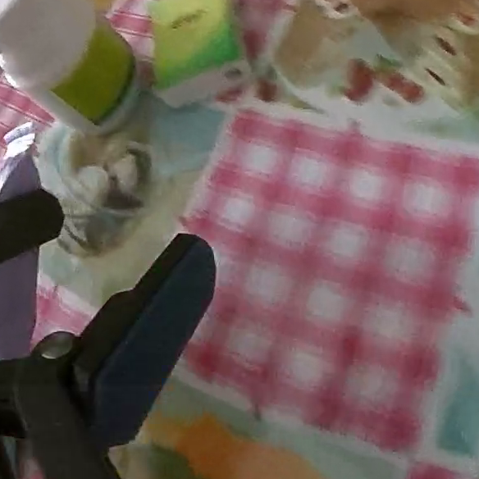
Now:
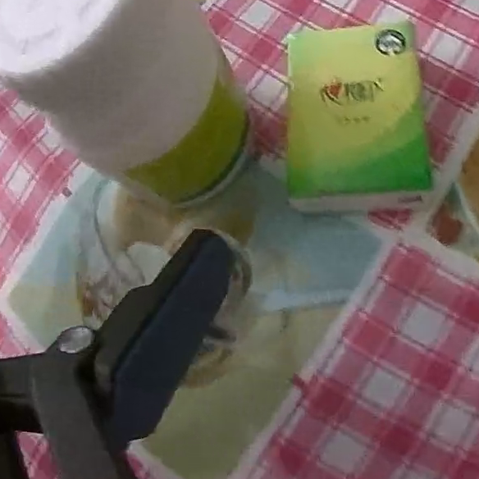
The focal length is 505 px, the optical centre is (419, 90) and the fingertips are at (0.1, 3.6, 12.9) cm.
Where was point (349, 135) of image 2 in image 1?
[186, 46]
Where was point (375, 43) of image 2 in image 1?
out of view
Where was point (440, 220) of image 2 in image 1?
[263, 87]
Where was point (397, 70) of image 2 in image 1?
out of view
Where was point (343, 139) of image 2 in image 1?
[183, 49]
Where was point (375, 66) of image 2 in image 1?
[200, 1]
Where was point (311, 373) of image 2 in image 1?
[190, 213]
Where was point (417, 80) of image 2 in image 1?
[227, 2]
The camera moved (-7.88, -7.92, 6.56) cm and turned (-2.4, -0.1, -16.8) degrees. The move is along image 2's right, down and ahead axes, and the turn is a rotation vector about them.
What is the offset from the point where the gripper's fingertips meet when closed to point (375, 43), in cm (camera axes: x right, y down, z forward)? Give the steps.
Match in image 1: out of view, so can't triangulate
Depth by eye ≈ 18.0 cm
Right of the camera = (x - centre x) * depth / focal length = (375 - 419) * 18.0 / 505 = -1.6 cm
Down from the camera = (y - centre y) * depth / focal length = (43 - 90) * 18.0 / 505 = -1.7 cm
From the fingertips = (right, down, depth) - fingertips = (-1.6, -1.7, 18.0) - (0.1, 3.6, 12.9) = (-1.7, -5.3, 5.1) cm
Between the fingers? no
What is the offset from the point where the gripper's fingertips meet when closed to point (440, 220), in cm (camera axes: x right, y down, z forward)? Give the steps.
Match in image 1: (263, 87)
Lens distortion: small
Corrected for the turn = (263, 87) rotated by (2.4, 0.1, 16.8) degrees = (274, 21)
Shift in y = 21 - 220 = -199 px
Pixels from centre = 21 - 90 = -69 px
Depth = (focal length * move down - pixels from centre * move ahead) / shift = (505 * (-7.92) - (-69) * 6.56) / (-199) = (-3999.6 - (-452.64)) / (-199) = -3546.96 / (-199) = 17.8 cm
Right of the camera = (x - centre x) * depth / focal length = (440 - 419) * 17.8 / 505 = 0.7 cm
Down from the camera = (y - centre y) * depth / focal length = (220 - 90) * 17.8 / 505 = 4.6 cm
From the fingertips = (right, down, depth) - fingertips = (0.7, 4.6, 17.8) - (0.1, 3.6, 12.9) = (0.6, 1.0, 4.9) cm
Between the fingers? no
